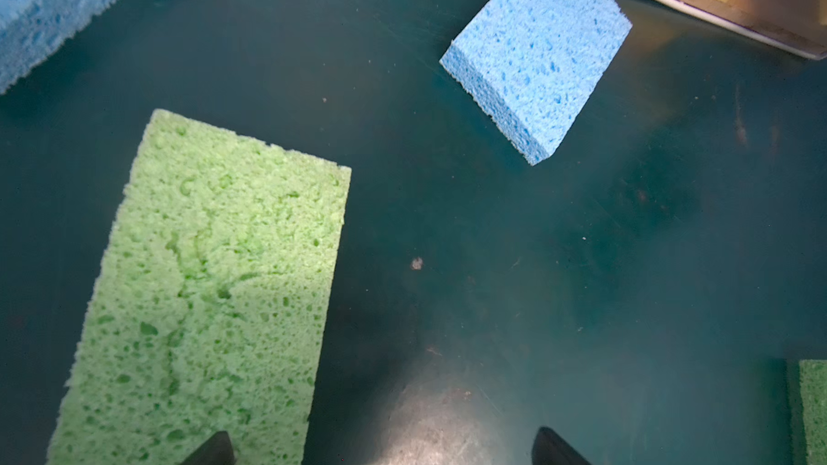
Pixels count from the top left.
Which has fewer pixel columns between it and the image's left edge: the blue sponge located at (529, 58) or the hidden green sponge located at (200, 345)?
the hidden green sponge

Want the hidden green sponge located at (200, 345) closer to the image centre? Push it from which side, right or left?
left

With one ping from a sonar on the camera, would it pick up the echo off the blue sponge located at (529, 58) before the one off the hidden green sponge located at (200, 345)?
no

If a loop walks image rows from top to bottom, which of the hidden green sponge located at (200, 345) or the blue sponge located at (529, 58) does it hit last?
the hidden green sponge

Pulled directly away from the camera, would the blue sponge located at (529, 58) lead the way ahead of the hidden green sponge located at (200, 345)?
yes

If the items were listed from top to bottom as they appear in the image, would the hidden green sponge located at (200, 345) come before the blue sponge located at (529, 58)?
no

